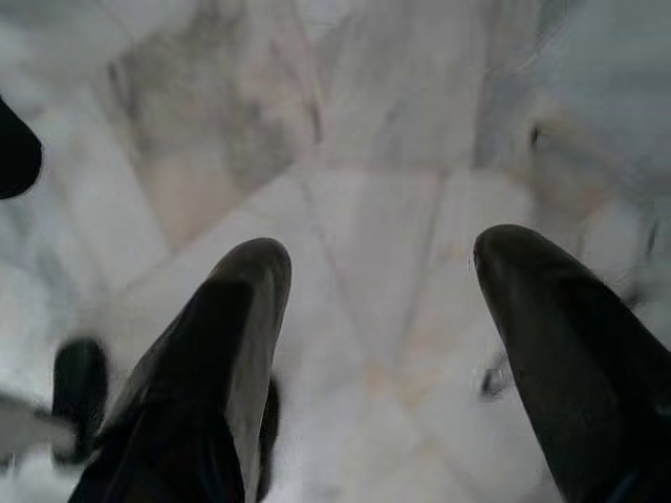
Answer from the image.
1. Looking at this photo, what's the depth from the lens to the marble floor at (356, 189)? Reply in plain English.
I'd estimate 650 millimeters.
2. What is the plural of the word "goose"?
Geese.
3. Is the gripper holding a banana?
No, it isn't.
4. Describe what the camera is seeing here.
The camera looks onto a pale, marble-like surface with patches of white, grey and tan and some darker lines. Two dark gripper fingers reach in from the bottom of the view. A few blurry dark shapes show near the left edge and lower left.
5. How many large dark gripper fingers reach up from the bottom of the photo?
There are two large dark gripper fingers.
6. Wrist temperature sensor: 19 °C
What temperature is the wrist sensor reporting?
The wrist sensor is reporting 19 °C.
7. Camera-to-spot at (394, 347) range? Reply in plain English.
It's roughly 644 millimeters from the lens.
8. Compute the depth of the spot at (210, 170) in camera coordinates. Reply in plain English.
646 millimeters or so.
